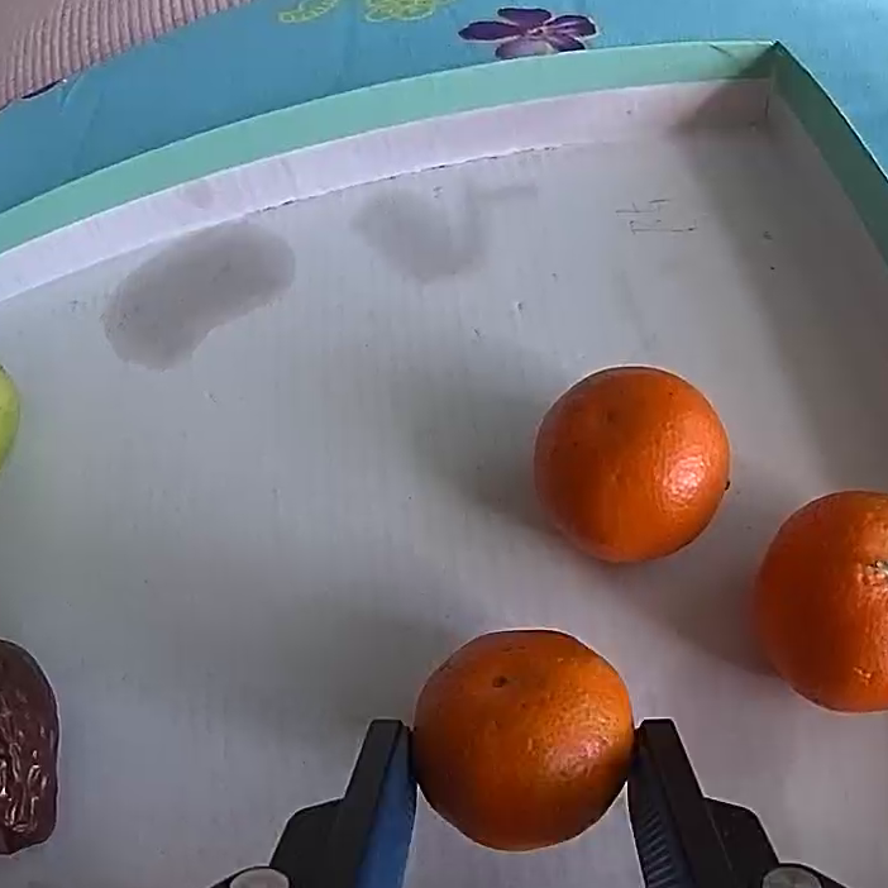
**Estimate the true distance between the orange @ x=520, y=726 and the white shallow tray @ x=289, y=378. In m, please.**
0.113 m

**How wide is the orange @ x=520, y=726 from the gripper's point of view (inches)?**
About 1.3 in.

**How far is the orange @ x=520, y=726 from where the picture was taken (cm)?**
Around 10.8 cm.

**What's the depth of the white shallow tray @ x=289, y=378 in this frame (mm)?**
I'd estimate 181 mm.

